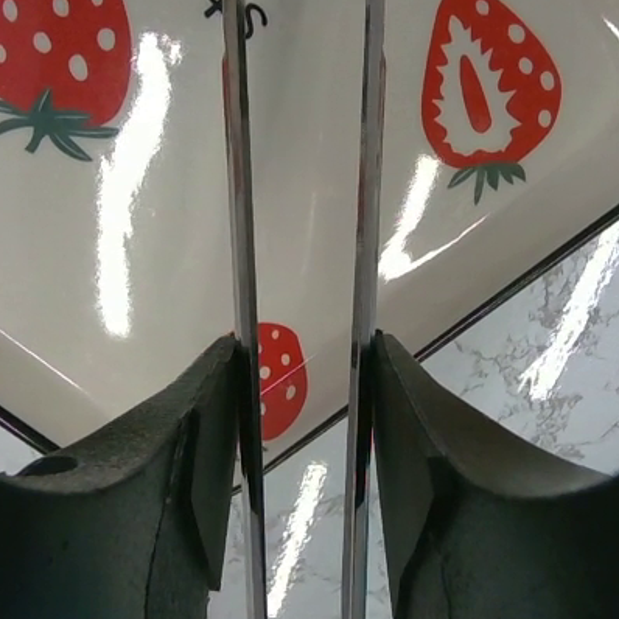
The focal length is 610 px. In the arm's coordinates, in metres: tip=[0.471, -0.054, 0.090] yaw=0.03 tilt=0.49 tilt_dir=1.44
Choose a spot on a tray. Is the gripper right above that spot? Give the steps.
Tray: pixel (16, 218)
Going straight down, the gripper lands at: (289, 247)
Gap right in the image ≈ -0.093 m
Gap up in the image ≈ 0.014 m
Image right, in the arm's axes = (cos(yaw), sin(yaw)) = (cos(0.03), sin(0.03)) = (1.000, 0.030)
Image up, in the arm's axes = (-sin(yaw), cos(yaw)) = (-0.030, 1.000)
Move = gap right × image right + gap up × image up = -0.093 × (1.000, 0.030) + 0.014 × (-0.030, 1.000) = (-0.093, 0.011) m
Goal = tip + move = (0.471, -0.054) + (-0.093, 0.011) = (0.378, -0.043) m
Length of the move = √((-0.093)² + 0.011²) = 0.094 m
Lined up (within 0.02 m)? 0.094 ≥ 0.02, so no
